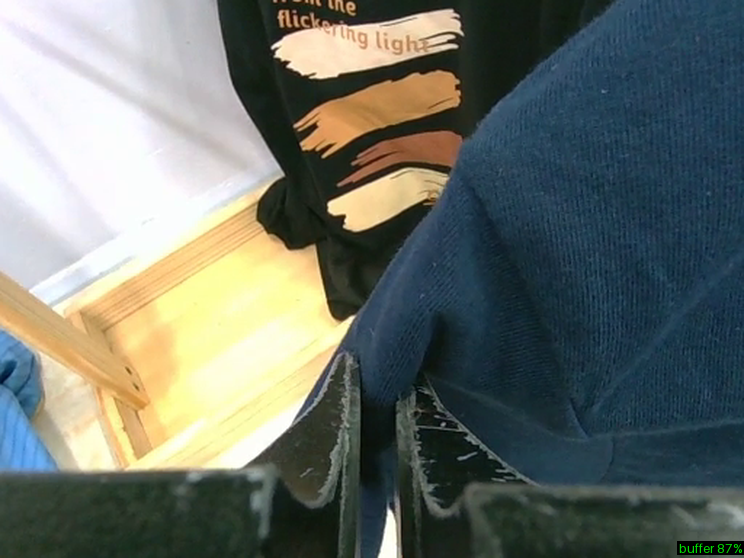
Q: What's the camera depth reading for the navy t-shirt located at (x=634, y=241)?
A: 111 millimetres.
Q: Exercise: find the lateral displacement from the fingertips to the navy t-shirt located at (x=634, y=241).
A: Right by 49 millimetres.
